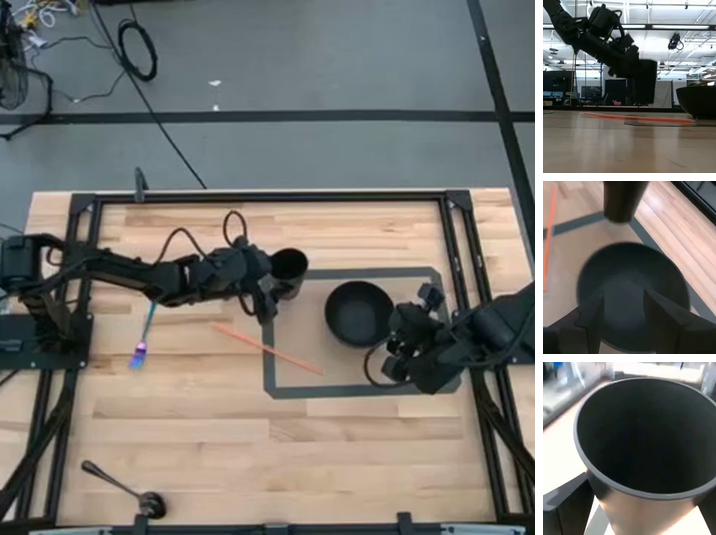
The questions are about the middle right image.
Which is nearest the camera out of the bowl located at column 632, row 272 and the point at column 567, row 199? The bowl located at column 632, row 272
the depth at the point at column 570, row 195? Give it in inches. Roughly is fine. Approx. 14 in
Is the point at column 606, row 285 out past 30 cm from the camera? No
